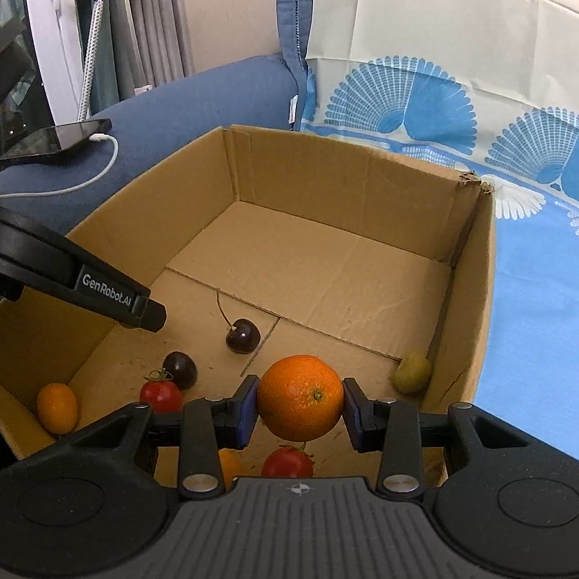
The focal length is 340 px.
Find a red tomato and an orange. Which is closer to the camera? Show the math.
Red tomato: pixel (285, 462), depth ≈ 18.3 cm
Orange: pixel (300, 398), depth ≈ 12.0 cm
Depths: 12.0 < 18.3
Answer: orange
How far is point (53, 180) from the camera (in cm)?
24.1
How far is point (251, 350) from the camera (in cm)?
26.6
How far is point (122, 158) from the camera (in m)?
0.287
